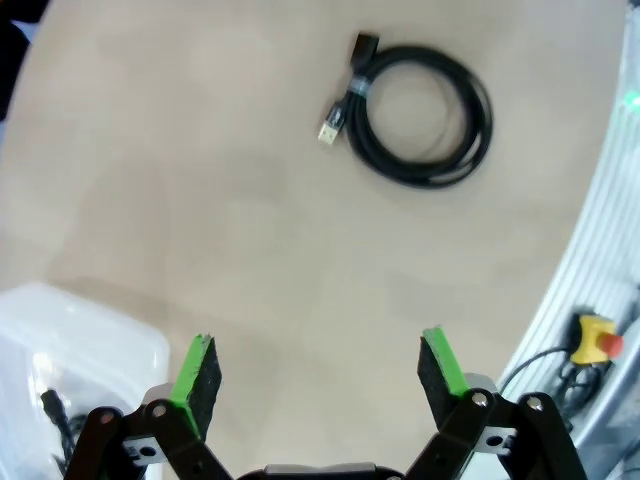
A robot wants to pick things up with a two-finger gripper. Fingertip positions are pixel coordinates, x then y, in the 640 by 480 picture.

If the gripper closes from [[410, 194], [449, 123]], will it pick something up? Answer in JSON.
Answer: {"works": false, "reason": "slips"}

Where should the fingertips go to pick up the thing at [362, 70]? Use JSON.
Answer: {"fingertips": [[335, 80], [380, 99]]}

